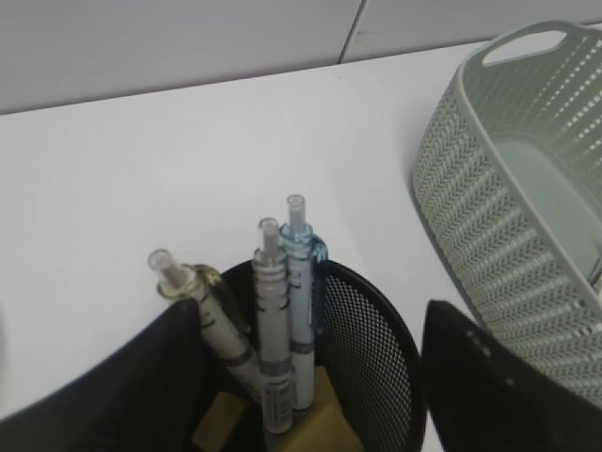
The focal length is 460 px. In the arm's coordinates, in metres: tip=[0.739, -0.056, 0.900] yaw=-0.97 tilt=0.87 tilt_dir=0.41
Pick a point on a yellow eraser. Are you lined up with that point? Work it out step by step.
Yellow eraser: pixel (222, 418)
Spot straight below the gripper: (280, 371)
Offset right in the picture ≈ -0.015 m
Offset up in the picture ≈ -0.013 m
Picture right, in the arm's axes = (cos(yaw), sin(yaw)) = (cos(-0.97), sin(-0.97)) = (0.565, -0.825)
Picture up, in the arm's axes = (-sin(yaw), cos(yaw)) = (0.825, 0.565)
Move = offset right × picture right + offset up × picture up = -0.015 × (0.565, -0.825) + (-0.013) × (0.825, 0.565) = (-0.019, 0.005) m
Target = tip + move = (0.739, -0.056) + (-0.019, 0.005) = (0.720, -0.051) m
Distance to move = √((-0.019)² + 0.005²) = 0.01965 m
Lined up (within 0.02 m)? 0.01965 < 0.02, so yes
